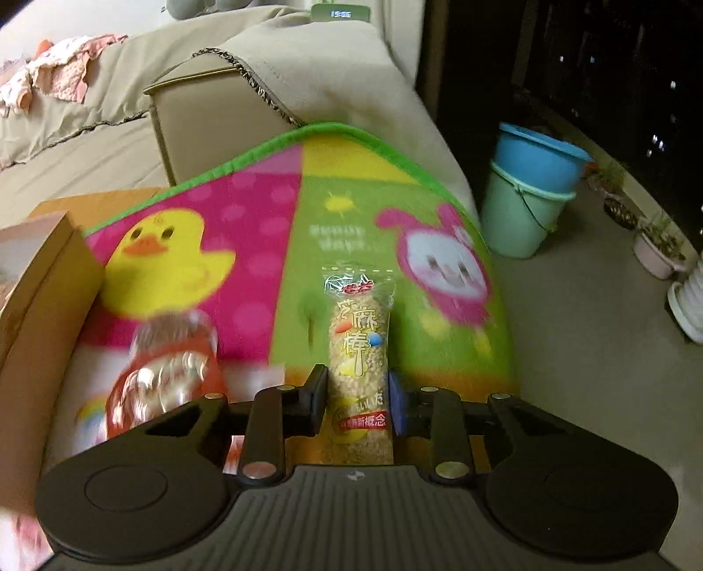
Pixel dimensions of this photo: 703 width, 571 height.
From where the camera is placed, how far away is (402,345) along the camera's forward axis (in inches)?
7.19

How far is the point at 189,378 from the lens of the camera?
136 millimetres

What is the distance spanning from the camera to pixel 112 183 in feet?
1.423

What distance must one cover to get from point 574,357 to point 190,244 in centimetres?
98.4

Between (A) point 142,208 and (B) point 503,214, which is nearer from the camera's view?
(A) point 142,208

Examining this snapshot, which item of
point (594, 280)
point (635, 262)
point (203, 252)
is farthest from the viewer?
point (635, 262)

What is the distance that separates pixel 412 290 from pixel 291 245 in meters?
0.092

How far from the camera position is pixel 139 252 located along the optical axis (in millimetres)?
223

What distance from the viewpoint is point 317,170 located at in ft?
0.946

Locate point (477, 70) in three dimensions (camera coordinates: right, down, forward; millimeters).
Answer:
(252, -469, 528)

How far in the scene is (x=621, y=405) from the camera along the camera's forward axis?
69.5 centimetres

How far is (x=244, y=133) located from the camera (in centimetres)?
26.4

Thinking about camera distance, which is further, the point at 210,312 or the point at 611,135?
the point at 611,135

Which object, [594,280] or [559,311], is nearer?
[559,311]

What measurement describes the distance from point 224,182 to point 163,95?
11.5 centimetres

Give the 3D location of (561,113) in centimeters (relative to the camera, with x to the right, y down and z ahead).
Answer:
(172.7, -153.6, 204.3)

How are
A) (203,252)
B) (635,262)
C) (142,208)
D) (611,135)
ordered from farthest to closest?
(611,135) > (635,262) > (142,208) > (203,252)

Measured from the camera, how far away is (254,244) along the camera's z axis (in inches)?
9.08

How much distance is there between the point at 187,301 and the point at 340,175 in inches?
7.03

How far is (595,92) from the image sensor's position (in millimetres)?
1617

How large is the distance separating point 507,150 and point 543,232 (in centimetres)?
31.6

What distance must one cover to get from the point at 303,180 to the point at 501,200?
0.819m

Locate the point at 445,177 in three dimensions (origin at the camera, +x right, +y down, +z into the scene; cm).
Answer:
(8.5, -11.3, 29.1)
